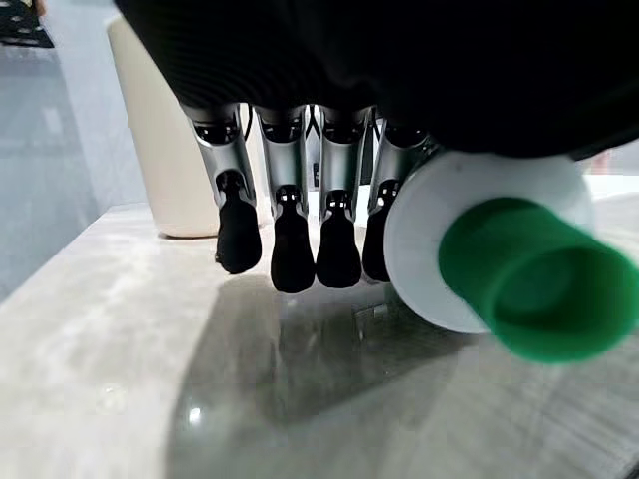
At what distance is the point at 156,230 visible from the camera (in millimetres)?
332

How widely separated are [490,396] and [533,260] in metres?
0.066

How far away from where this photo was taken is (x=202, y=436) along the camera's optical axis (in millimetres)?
98

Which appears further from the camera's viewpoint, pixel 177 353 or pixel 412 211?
pixel 177 353

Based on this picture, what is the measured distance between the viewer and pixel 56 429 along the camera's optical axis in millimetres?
102

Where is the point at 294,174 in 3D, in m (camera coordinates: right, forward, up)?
(-0.014, 0.137, 0.037)

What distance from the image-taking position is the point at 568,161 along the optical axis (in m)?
0.080

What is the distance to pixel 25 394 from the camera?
0.386 ft

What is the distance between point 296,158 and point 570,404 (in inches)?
5.22

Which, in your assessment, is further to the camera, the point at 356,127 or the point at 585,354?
the point at 356,127

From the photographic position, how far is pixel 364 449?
0.299 feet

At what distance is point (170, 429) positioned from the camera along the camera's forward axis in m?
0.100

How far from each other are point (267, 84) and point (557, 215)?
0.250ft

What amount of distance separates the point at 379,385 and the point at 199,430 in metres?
0.061

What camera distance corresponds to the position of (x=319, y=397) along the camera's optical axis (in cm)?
10.9

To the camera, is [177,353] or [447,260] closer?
[447,260]

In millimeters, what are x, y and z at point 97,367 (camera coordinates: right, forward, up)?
(-94, 130, -45)

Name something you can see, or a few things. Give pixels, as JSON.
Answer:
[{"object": "cup", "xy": [484, 264]}]
